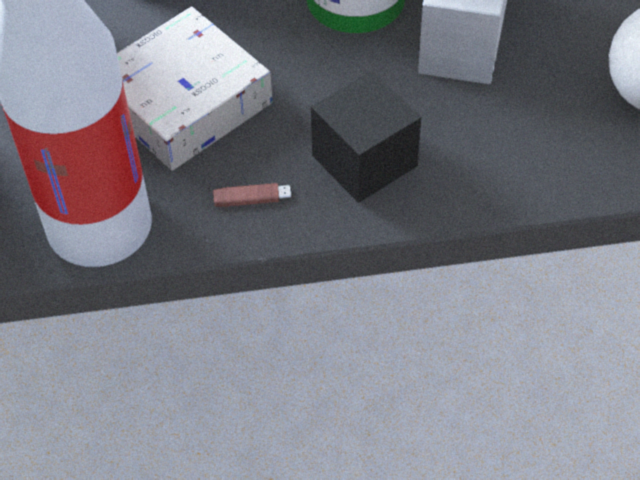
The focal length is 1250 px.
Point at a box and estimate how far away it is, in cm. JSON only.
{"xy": [189, 87], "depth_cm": 73.0}
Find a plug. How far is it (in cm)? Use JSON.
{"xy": [250, 194], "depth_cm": 71.3}
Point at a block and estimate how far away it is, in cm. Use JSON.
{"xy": [365, 136], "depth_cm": 68.6}
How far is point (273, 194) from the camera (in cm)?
71.3
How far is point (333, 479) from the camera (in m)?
1.476
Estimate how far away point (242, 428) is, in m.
1.517
